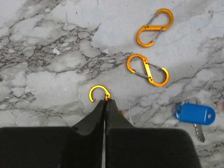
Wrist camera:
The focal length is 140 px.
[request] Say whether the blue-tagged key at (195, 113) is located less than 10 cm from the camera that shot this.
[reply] no
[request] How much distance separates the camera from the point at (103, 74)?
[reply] 15.4 cm
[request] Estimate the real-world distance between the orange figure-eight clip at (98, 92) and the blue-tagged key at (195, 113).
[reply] 11.2 cm
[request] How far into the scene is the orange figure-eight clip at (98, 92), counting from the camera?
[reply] 15.4 cm
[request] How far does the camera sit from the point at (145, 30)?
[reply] 15.6 cm
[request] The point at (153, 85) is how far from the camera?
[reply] 15.5 cm
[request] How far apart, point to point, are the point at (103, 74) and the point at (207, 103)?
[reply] 12.6 cm
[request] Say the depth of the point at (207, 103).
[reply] 16.0 cm
